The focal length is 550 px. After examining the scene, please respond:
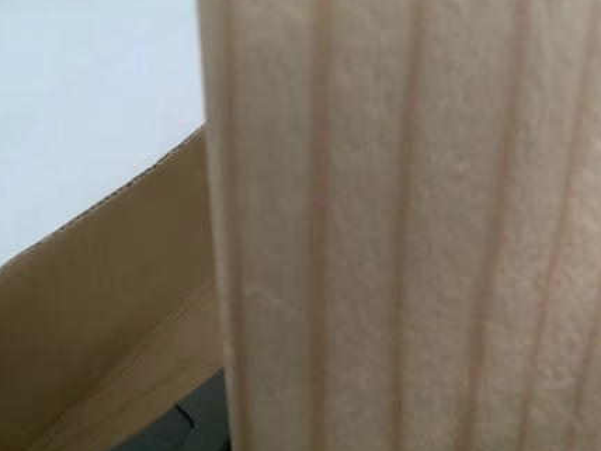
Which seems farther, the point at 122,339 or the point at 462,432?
the point at 122,339

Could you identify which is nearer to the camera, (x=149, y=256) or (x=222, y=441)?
(x=222, y=441)

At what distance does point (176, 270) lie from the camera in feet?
0.860

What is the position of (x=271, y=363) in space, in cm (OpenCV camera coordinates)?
(-0.3, 1.3, 5.3)

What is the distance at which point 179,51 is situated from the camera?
16.54 inches

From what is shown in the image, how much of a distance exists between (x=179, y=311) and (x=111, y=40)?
9.49 inches

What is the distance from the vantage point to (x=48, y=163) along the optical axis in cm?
35.0

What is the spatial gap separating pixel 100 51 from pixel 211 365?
0.264m

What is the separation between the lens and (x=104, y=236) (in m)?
0.208

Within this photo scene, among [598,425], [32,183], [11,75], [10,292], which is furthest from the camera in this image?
[11,75]

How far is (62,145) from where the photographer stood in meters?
0.359

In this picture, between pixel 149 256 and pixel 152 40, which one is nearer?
pixel 149 256

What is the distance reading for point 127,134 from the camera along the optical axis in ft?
1.205

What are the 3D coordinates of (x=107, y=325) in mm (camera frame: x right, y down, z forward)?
(-84, 43, 241)

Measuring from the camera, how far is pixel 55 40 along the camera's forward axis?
421 mm

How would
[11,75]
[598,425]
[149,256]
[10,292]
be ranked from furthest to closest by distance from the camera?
[11,75]
[149,256]
[10,292]
[598,425]

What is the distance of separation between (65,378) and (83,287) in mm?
51

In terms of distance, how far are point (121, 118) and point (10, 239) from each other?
0.109m

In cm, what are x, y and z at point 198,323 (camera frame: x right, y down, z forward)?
(-5.2, 5.0, 28.0)

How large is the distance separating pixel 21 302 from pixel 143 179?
0.197 feet

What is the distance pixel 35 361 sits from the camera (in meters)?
0.214

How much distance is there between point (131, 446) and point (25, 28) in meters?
0.440

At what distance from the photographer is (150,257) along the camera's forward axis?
240 millimetres
